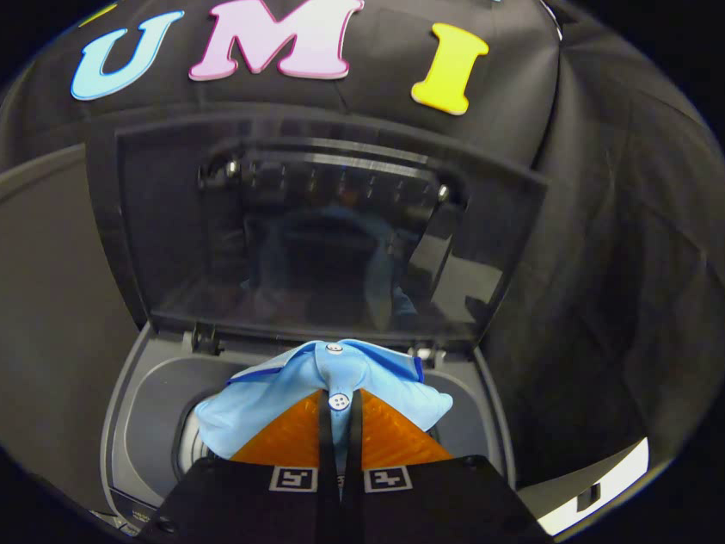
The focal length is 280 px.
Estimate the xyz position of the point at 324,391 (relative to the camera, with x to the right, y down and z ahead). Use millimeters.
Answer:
(-19, 72, 135)

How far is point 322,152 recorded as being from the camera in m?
0.187

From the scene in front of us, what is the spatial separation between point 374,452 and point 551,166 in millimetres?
843

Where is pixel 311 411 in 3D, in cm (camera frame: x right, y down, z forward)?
(-2.3, 7.4, 11.4)

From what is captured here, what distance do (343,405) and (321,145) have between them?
0.190 metres

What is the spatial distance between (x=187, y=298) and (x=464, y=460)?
273 millimetres

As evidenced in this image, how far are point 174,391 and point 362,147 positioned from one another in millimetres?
301

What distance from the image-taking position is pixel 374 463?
75 mm

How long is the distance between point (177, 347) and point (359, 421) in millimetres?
236

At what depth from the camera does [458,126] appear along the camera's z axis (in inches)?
23.00

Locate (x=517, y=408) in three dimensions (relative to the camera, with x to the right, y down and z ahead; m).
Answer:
(0.457, 0.445, 0.635)

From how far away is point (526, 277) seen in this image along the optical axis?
2.248 ft

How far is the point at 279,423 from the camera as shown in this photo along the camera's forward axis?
101 millimetres

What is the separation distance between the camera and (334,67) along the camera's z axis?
448mm

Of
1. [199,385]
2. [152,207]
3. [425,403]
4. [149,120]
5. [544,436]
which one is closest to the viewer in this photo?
[425,403]

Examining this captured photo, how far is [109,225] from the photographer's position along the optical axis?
1.725 feet

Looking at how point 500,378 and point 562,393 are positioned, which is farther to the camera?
point 500,378

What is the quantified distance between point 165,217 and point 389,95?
0.563 m

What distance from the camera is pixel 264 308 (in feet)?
0.855

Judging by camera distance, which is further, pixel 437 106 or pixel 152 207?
pixel 437 106

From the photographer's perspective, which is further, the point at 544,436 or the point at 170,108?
the point at 544,436

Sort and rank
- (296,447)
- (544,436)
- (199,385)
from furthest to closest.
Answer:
(544,436), (199,385), (296,447)

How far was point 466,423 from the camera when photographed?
24.2cm
